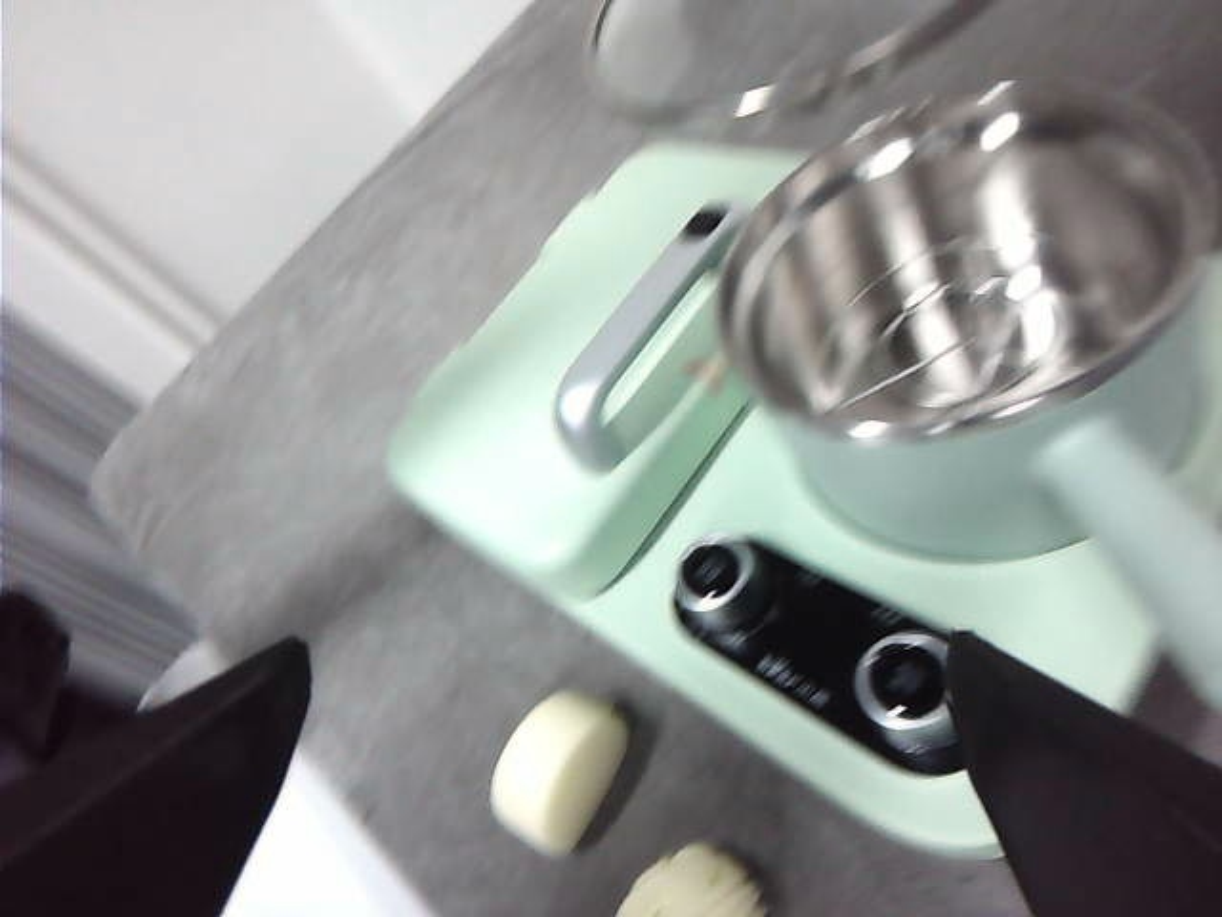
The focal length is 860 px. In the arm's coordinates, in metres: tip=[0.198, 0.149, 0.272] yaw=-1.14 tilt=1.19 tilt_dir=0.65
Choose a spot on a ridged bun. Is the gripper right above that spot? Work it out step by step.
Ridged bun: at (697, 891)
Spot straight below the gripper: below the image
Gap right in the image ≈ -0.085 m
Gap up in the image ≈ 0.041 m
Image right, in the arm's axes = (cos(yaw), sin(yaw)) = (cos(-1.14), sin(-1.14)) = (0.418, -0.909)
Image up, in the arm's axes = (-sin(yaw), cos(yaw)) = (0.909, 0.418)
Move = gap right × image right + gap up × image up = -0.085 × (0.418, -0.909) + 0.041 × (0.909, 0.418) = (0.002, 0.094) m
Goal = tip + move = (0.198, 0.149) + (0.002, 0.094) = (0.200, 0.243) m
Length of the move = √(0.002² + 0.094²) = 0.094 m
Lined up (within 0.02 m)? 0.094 ≥ 0.02, so no
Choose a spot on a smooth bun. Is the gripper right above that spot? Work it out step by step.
Smooth bun: at (556, 770)
Spot straight below the gripper: below the image
Gap right in the image ≈ -0.138 m
Gap up in the image ≈ 0.090 m
Image right, in the arm's axes = (cos(yaw), sin(yaw)) = (cos(-1.14), sin(-1.14)) = (0.418, -0.909)
Image up, in the arm's axes = (-sin(yaw), cos(yaw)) = (0.909, 0.418)
Move = gap right × image right + gap up × image up = -0.138 × (0.418, -0.909) + 0.090 × (0.909, 0.418) = (0.024, 0.163) m
Goal = tip + move = (0.198, 0.149) + (0.024, 0.163) = (0.222, 0.312) m
Length of the move = √(0.024² + 0.163²) = 0.165 m
Lined up (within 0.02 m)? 0.165 ≥ 0.02, so no
